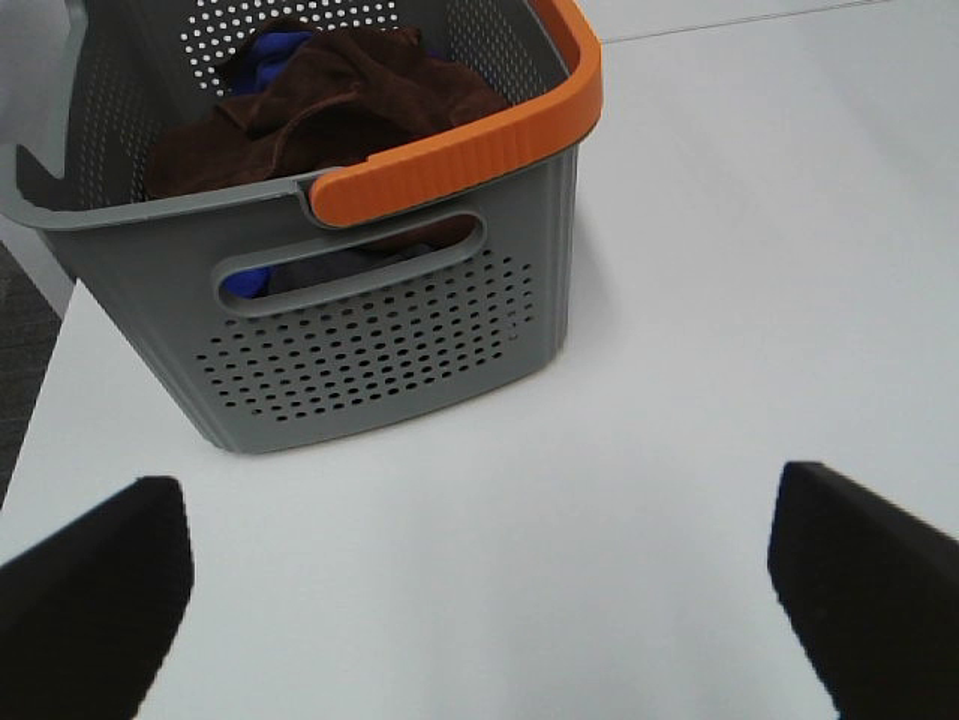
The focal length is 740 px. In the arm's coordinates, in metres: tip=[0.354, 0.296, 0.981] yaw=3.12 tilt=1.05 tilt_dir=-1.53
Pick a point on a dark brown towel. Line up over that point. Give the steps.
Dark brown towel: at (336, 101)
Where the gripper would land: below the image
Offset right in the image ≈ -0.099 m
Offset up in the image ≈ 0.342 m
Image right, in the arm's axes = (cos(yaw), sin(yaw)) = (cos(3.12), sin(3.12)) = (-1.000, 0.022)
Image up, in the arm's axes = (-sin(yaw), cos(yaw)) = (-0.022, -1.000)
Move = offset right * image right + offset up * image up = -0.099 * (-1.000, 0.022) + 0.342 * (-0.022, -1.000) = (0.091, -0.344) m
New position = tip + move = (0.354, 0.296) + (0.091, -0.344) = (0.445, -0.048) m
Distance to move = sqrt(0.091^2 + (-0.344)^2) = 0.356 m
Lined up before moving (within 0.02 m)? 0.356 >= 0.02, so no
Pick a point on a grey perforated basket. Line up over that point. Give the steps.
Grey perforated basket: at (375, 354)
Where the gripper would land: below the image
Offset right in the image ≈ -0.069 m
Offset up in the image ≈ 0.178 m
Image right, in the arm's axes = (cos(yaw), sin(yaw)) = (cos(3.12), sin(3.12)) = (-1.000, 0.022)
Image up, in the arm's axes = (-sin(yaw), cos(yaw)) = (-0.022, -1.000)
Move = offset right * image right + offset up * image up = -0.069 * (-1.000, 0.022) + 0.178 * (-0.022, -1.000) = (0.065, -0.180) m
New position = tip + move = (0.354, 0.296) + (0.065, -0.180) = (0.419, 0.116) m
Distance to move = sqrt(0.065^2 + (-0.180)^2) = 0.191 m
Lined up before moving (within 0.02 m)? 0.191 >= 0.02, so no
